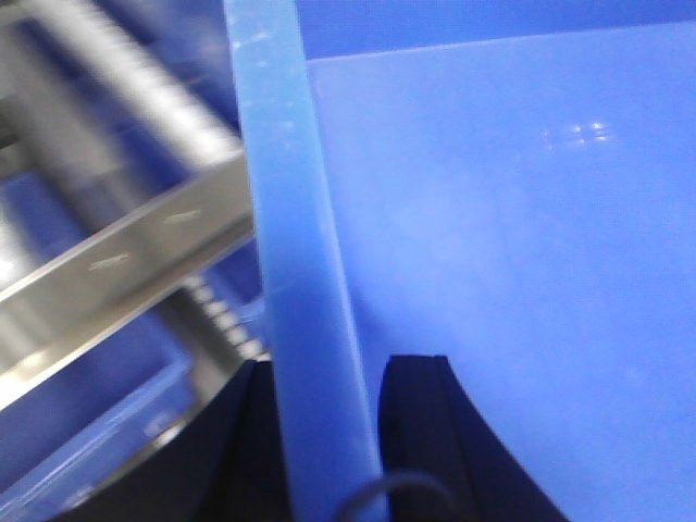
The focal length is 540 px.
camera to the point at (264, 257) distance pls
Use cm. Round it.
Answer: 11 cm.
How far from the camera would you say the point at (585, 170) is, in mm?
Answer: Close to 296 mm.
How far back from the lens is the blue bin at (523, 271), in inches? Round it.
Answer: That's 11 in.
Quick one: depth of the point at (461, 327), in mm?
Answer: The depth is 253 mm.
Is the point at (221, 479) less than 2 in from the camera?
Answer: nope
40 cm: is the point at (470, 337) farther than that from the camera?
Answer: nope
